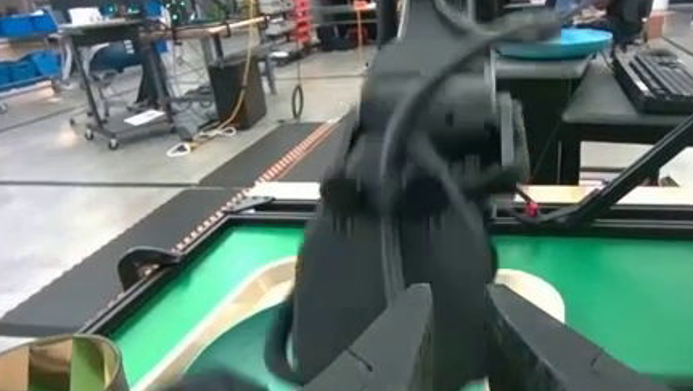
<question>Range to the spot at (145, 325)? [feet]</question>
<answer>2.0 ft</answer>
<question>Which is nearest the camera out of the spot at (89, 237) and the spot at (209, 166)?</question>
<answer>The spot at (89, 237)</answer>
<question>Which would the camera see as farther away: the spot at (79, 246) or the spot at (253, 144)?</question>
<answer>The spot at (253, 144)</answer>
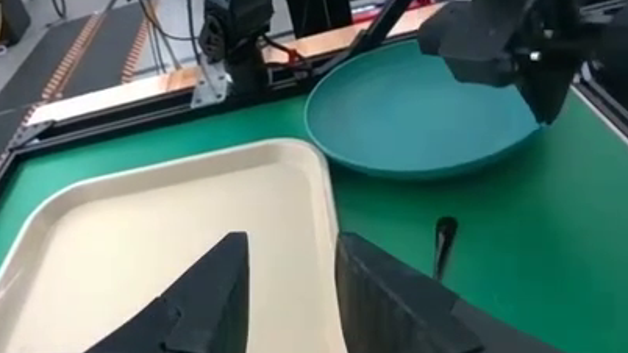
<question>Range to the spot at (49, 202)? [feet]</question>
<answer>1.9 ft</answer>
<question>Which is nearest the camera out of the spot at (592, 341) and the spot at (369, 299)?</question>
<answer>The spot at (369, 299)</answer>
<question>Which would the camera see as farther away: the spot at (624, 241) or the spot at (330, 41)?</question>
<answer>The spot at (330, 41)</answer>
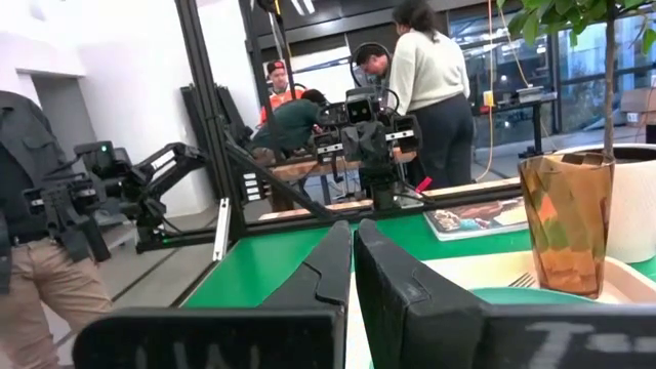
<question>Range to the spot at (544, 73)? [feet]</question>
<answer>13.8 ft</answer>
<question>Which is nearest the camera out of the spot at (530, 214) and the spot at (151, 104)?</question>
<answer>The spot at (530, 214)</answer>
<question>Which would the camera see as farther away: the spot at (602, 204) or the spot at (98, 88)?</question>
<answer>The spot at (98, 88)</answer>
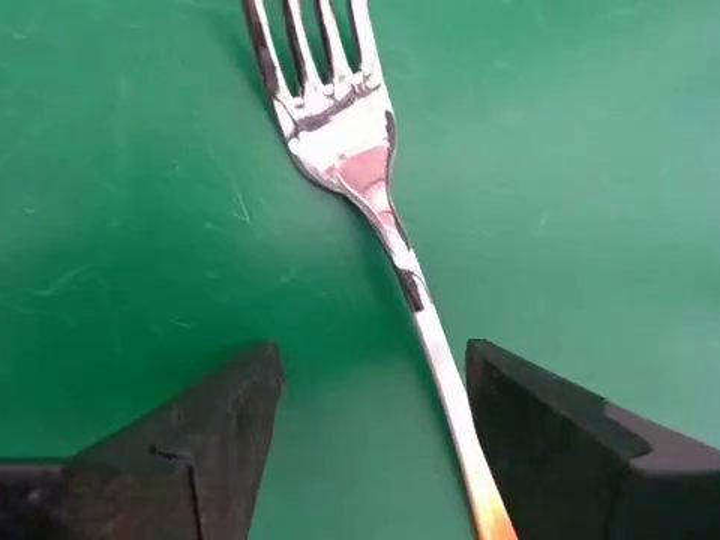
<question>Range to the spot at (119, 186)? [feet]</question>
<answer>0.3 ft</answer>
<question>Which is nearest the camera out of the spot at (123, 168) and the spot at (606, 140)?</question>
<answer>The spot at (123, 168)</answer>
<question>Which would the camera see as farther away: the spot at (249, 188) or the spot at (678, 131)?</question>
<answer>The spot at (678, 131)</answer>
